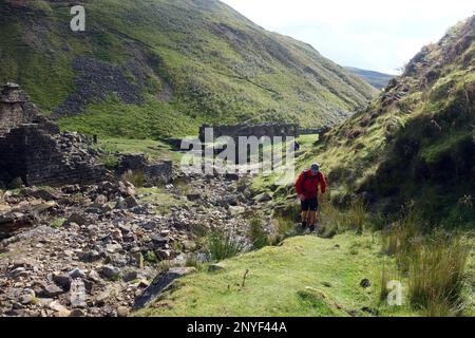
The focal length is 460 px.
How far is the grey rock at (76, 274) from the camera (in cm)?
924.2
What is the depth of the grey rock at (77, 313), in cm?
745.3
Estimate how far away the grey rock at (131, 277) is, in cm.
959.4
